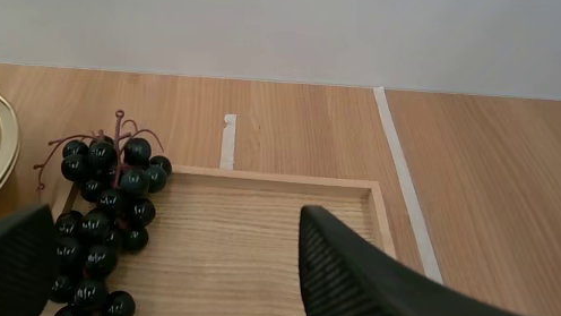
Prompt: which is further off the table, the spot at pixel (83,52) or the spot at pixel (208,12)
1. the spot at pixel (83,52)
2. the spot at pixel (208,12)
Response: 2.

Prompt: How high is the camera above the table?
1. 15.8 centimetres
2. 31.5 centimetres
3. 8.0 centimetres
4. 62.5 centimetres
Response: 2.

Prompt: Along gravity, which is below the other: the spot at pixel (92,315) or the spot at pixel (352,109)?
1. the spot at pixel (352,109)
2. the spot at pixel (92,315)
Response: 1.

